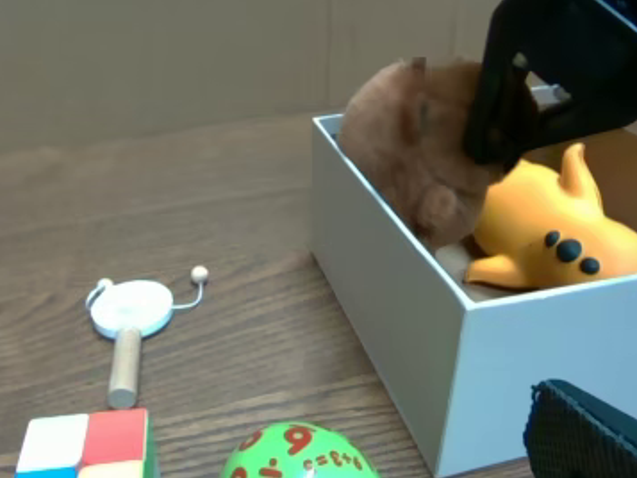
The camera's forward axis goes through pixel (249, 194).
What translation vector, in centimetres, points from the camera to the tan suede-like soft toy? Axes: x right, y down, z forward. 8.2, -4.2, 30.0
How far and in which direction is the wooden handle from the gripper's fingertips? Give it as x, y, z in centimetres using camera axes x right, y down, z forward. -6.6, 5.6, 22.0
